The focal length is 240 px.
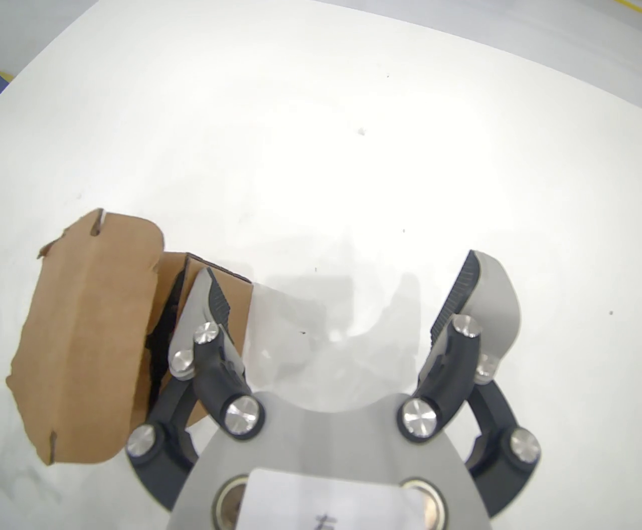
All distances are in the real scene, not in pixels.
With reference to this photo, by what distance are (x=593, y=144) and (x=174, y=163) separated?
0.403 metres

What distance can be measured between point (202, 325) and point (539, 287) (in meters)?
0.225

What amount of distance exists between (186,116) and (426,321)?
0.300 metres

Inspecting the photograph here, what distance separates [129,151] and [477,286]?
0.315 meters

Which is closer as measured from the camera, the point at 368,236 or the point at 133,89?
the point at 368,236

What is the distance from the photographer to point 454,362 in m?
0.066

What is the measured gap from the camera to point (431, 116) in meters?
0.233

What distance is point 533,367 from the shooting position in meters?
0.161

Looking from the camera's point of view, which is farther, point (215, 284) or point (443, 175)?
point (443, 175)

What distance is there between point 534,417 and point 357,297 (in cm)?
14.0

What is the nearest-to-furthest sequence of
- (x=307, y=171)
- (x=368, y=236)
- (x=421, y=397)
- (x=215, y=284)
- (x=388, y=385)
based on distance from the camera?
(x=421, y=397) → (x=215, y=284) → (x=388, y=385) → (x=368, y=236) → (x=307, y=171)

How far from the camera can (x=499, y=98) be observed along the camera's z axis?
0.238 metres

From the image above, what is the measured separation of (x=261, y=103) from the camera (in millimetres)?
246

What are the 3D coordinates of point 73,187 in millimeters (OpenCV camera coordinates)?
(-254, -62, 222)

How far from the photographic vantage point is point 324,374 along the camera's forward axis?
164 millimetres

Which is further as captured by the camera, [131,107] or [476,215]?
[131,107]

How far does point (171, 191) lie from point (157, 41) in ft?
0.804

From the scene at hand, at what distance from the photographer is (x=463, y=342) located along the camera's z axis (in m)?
0.070

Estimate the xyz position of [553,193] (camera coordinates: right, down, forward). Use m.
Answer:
(0.195, -0.048, 0.203)

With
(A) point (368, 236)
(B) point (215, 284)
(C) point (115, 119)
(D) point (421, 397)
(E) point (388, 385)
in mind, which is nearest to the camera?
(D) point (421, 397)

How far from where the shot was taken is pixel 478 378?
0.236ft

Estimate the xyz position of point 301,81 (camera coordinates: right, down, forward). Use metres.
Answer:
(-0.028, -0.181, 0.255)

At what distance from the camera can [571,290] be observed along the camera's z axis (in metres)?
0.177
